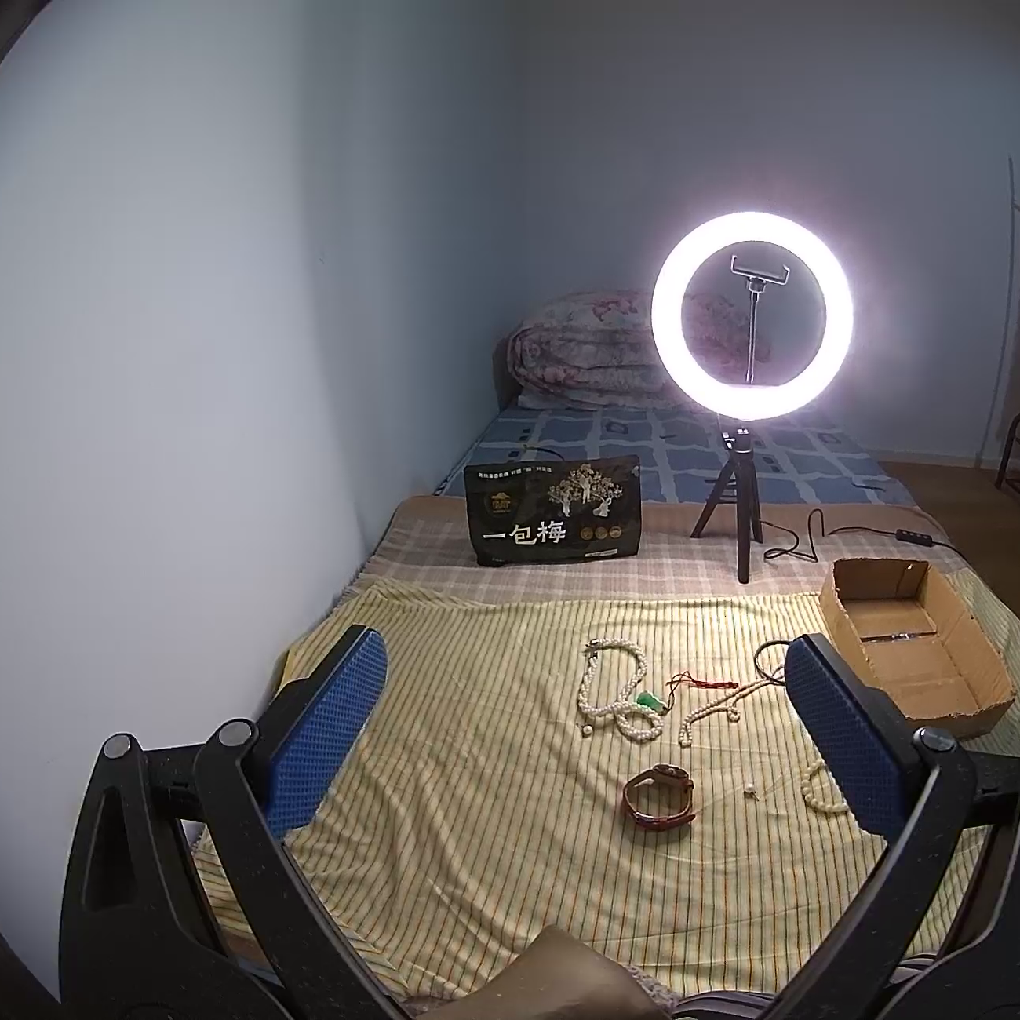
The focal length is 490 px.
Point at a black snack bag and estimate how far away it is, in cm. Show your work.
Pixel: (554, 511)
Edge pixels: (467, 516), (640, 506)
Span in the image = √((640 − 467)² + (516 − 506)²) = 173 px
Actual span ≈ 23.7 cm
Depth = focal length × actual span ÷ span in the image = 490 × 23.7 ÷ 173 = 67.1 cm
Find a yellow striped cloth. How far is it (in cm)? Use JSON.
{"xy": [462, 825], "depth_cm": 32.5}
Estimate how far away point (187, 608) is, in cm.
32.5
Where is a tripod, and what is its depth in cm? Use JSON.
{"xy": [752, 322], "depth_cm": 53.7}
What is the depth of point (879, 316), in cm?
162.0
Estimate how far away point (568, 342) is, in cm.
129.5
